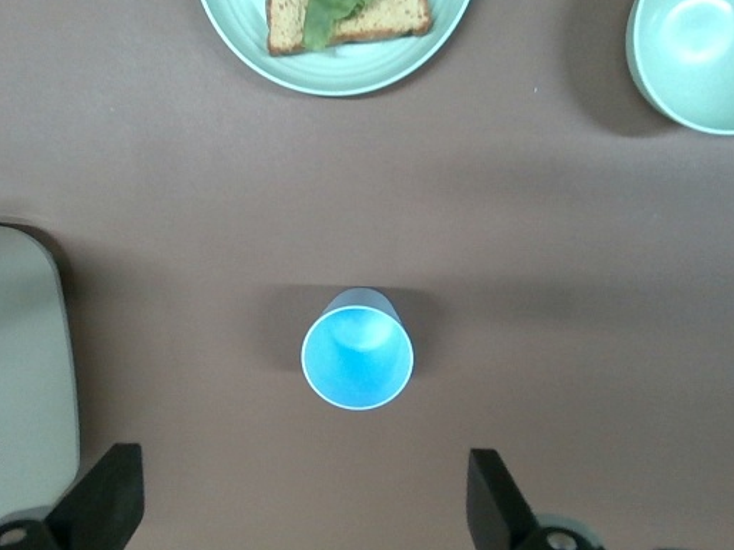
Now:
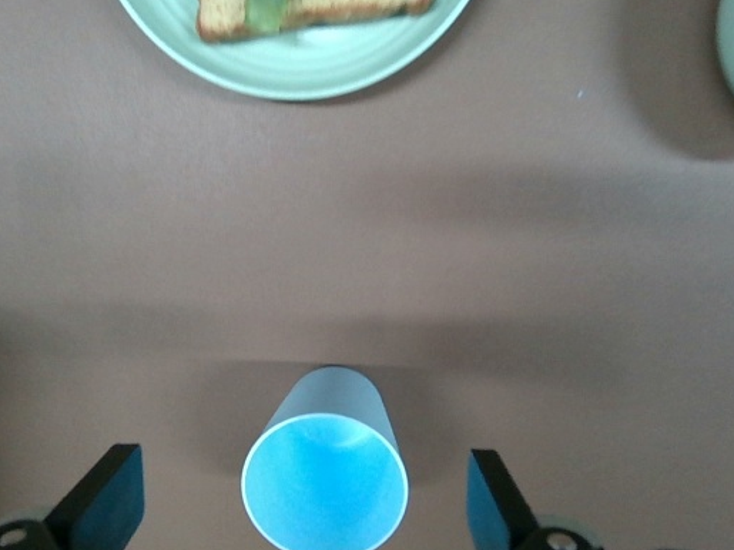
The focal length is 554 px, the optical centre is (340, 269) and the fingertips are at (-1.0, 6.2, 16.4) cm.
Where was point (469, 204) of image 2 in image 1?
[458, 169]
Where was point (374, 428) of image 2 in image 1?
[390, 317]
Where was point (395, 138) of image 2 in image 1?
[405, 122]
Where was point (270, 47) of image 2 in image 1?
[316, 58]
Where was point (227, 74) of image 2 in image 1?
[285, 77]
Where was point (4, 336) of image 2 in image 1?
[121, 266]
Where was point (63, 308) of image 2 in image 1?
[164, 246]
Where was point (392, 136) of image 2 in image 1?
[403, 120]
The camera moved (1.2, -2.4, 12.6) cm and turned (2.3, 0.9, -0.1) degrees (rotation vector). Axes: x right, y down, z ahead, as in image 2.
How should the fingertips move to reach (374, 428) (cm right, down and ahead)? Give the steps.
Same point in image 1: (390, 317)
Lens distortion: small
With the camera's turn undone = (390, 317) rotated by (-2.3, -0.9, 0.1) degrees = (381, 339)
Parallax in y = 339 − 428 = -89 px
Pixels from centre = 339 − 269 = 70 px
Depth = (focal length × move down − pixels from centre × move ahead) ÷ parallax = (554 × (-2.4) − 70 × 12.6) ÷ (-89) = (-1329.6 − 882) ÷ (-89) = -2211.6 ÷ (-89) = 24.8 cm
Right of the camera = (x − centre x) × depth ÷ focal length = (374 − 340) × 24.8 ÷ 554 = 1.5 cm
Down from the camera = (y − centre y) × depth ÷ focal length = (428 − 269) × 24.8 ÷ 554 = 7.1 cm
From the fingertips = (right, down, depth) − fingertips = (1.5, 7.1, 24.8) − (-1.0, 6.2, 16.4) = (2.5, 0.9, 8.4) cm
Between the fingers? no
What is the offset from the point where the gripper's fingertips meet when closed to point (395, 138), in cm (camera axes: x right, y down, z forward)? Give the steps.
Same point in image 1: (405, 122)
Lens distortion: small
With the camera's turn undone = (405, 122) rotated by (-2.3, -0.9, 0.1) degrees = (396, 146)
Parallax in y = 146 − 138 = 8 px, too small to triangulate
Depth by eye ≈ 29.8 cm
Right of the camera = (x − centre x) × depth ÷ focal length = (395 − 340) × 29.8 ÷ 554 = 3.0 cm
Down from the camera = (y − centre y) × depth ÷ focal length = (138 − 269) × 29.8 ÷ 554 = -7.0 cm
From the fingertips = (right, down, depth) − fingertips = (3.0, -7.0, 29.8) − (-1.0, 6.2, 16.4) = (4.0, -13.2, 13.4) cm
Between the fingers? no
